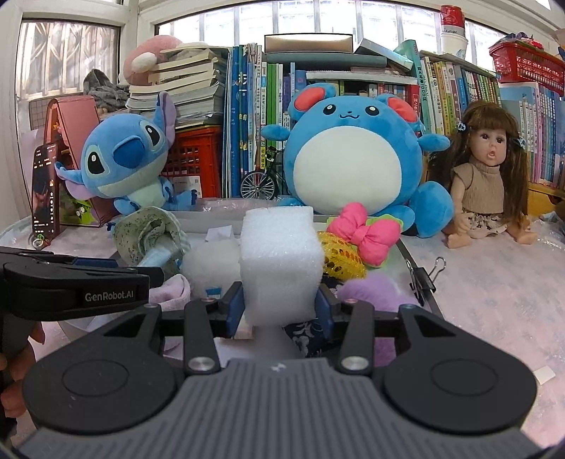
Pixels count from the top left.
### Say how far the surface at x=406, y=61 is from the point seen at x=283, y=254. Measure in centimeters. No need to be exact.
45

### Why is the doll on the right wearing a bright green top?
It isn't green; the doll's top is beige.

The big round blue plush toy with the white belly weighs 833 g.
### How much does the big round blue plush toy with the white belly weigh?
The big round blue plush toy weighs 833 g.

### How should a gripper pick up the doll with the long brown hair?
Grip it gently around the torso, keeping the jaws clear of its long hair.

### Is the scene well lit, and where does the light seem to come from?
Yes, it is brightly lit, with daylight coming through the windows behind the shelf of books.

